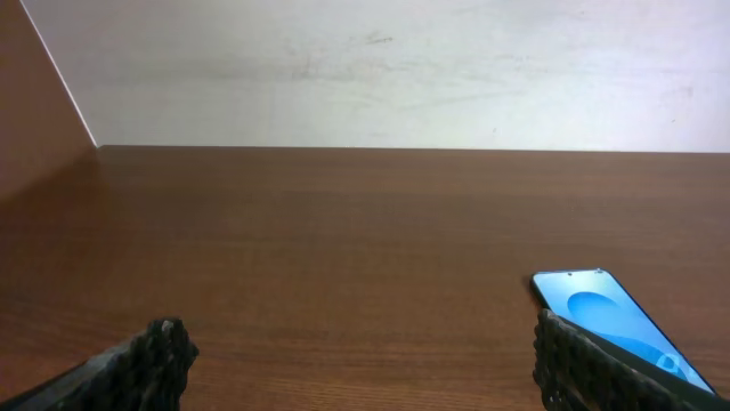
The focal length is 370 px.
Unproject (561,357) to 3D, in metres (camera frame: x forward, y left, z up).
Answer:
(0.086, -0.046, -0.035)

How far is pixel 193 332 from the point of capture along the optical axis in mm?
308

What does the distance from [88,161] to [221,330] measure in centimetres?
49.2

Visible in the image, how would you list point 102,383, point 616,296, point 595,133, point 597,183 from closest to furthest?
point 102,383, point 616,296, point 597,183, point 595,133

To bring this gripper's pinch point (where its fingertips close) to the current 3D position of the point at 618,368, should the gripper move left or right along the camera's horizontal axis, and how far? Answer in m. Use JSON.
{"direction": "right", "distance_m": 0.047}

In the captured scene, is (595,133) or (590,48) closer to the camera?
(590,48)

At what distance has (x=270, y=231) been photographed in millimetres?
431

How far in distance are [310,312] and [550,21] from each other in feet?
1.61

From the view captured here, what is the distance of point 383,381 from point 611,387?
0.22 metres

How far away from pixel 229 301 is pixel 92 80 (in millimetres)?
519

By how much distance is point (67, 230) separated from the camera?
1.445 ft

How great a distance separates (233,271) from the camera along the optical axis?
14.66 inches

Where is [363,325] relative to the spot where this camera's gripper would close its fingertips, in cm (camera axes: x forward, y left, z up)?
(21.5, 0.1, -6.7)

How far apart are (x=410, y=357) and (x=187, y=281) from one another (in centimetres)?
22.6

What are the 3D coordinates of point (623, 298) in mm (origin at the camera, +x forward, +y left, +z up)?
(317, -223, -80)

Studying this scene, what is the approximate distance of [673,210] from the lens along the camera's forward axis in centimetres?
44.5

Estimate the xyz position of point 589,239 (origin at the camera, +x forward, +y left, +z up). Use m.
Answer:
(0.402, -0.244, -0.036)

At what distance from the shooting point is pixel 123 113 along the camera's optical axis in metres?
0.64

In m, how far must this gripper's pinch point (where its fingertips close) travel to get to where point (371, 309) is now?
0.24

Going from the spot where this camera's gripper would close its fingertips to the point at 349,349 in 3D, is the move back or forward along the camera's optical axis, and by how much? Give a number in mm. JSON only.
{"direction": "forward", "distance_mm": 196}

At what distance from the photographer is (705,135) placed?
22.10 inches

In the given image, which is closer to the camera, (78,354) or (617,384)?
(617,384)

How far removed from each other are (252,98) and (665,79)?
0.62 metres

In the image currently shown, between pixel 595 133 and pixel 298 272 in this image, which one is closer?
pixel 298 272

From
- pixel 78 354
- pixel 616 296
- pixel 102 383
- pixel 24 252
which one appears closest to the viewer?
pixel 102 383

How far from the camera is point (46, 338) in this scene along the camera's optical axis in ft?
1.00

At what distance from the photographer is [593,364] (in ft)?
0.24
